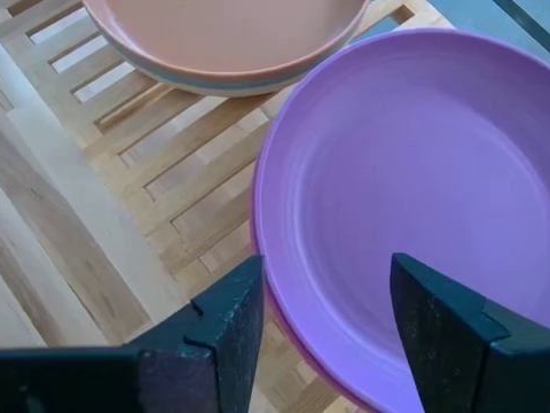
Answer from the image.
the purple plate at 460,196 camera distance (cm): 19.4
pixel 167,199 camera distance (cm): 22.3
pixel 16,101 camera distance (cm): 42.2
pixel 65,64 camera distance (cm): 25.0
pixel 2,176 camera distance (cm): 40.0
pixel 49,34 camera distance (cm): 25.4
